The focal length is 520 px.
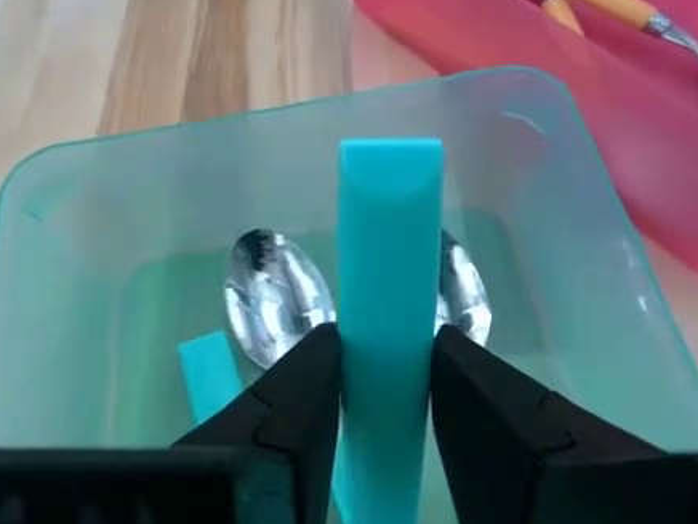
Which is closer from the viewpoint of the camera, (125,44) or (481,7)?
(481,7)

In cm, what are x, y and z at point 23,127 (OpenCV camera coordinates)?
(-17.3, -7.1, 26.7)

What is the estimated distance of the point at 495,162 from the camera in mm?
200

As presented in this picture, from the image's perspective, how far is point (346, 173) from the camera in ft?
0.30

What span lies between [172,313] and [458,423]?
157 mm

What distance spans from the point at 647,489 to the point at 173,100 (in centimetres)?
27.6

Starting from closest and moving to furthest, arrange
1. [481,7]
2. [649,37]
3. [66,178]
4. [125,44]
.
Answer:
[66,178] → [481,7] → [649,37] → [125,44]

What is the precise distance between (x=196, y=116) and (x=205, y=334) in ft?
0.39

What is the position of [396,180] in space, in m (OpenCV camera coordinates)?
(0.008, -0.014, 0.089)

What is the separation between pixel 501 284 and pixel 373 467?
0.406 ft

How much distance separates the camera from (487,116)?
182 mm

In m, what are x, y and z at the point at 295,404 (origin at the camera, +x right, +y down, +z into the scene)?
(-0.007, 0.019, 0.070)

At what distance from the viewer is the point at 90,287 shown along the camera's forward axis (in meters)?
0.20

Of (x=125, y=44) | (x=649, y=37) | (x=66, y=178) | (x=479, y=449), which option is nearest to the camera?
(x=479, y=449)

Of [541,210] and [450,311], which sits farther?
[541,210]

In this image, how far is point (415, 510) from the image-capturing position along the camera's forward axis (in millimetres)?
108

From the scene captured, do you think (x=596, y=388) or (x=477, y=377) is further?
(x=596, y=388)

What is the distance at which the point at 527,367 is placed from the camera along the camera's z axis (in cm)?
19.2

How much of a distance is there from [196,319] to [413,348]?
0.446 ft

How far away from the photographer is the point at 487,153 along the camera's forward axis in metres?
0.20

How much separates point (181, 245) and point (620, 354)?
0.18 m

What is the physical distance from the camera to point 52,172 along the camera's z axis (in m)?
0.17

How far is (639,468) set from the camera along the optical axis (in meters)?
0.04
